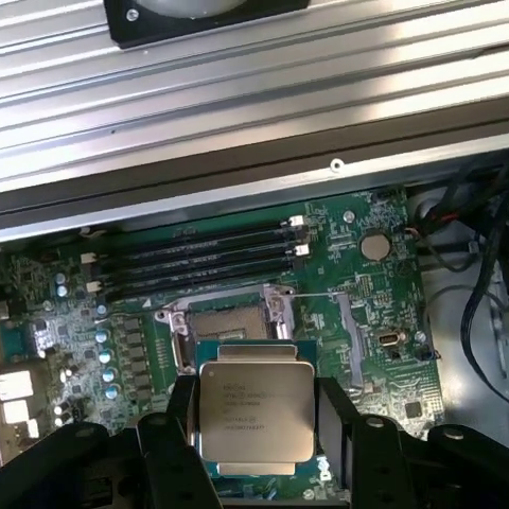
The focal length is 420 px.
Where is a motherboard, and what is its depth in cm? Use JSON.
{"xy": [121, 312], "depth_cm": 30.7}
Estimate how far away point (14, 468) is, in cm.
8.3
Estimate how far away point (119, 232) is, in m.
0.309
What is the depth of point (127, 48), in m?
0.329
